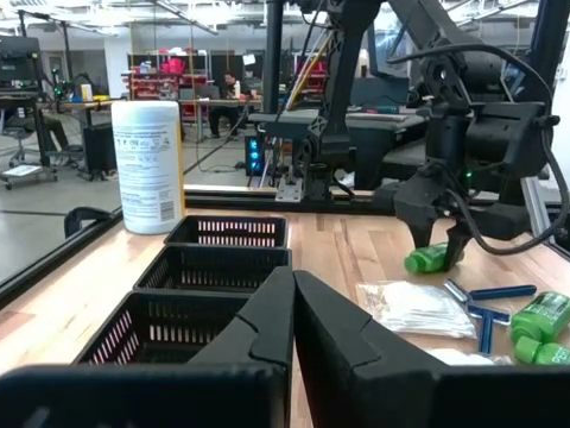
the spot at pixel <10, 244> camera distance (cm): 286
depth at the spot at pixel <143, 172> (cm): 61
true distance the spot at pixel <10, 244> to the spot at pixel <366, 75> (cm): 300
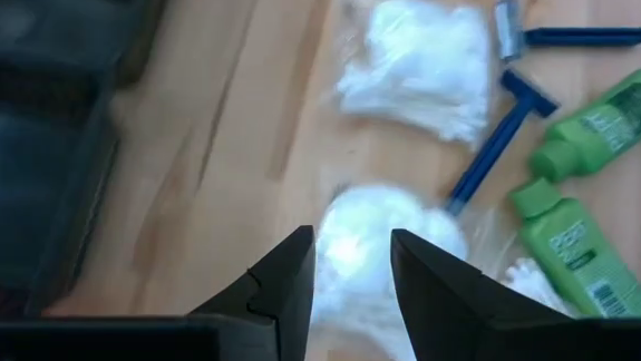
the spot at pixel <338, 69> camera distance (cm): 22
depth at the spot at pixel <12, 96> (cm): 18
true distance the spot at pixel <12, 96> to the spot at pixel <137, 178> (cm): 7
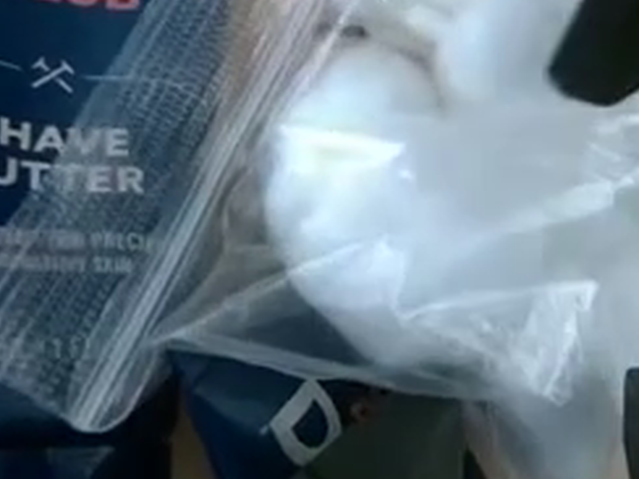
the spot at pixel <352, 257> camera distance (cm): 10
depth at the spot at pixel <129, 359> (cm): 9
true distance the spot at pixel <326, 195> to the spot at pixel <129, 359> (cm): 3
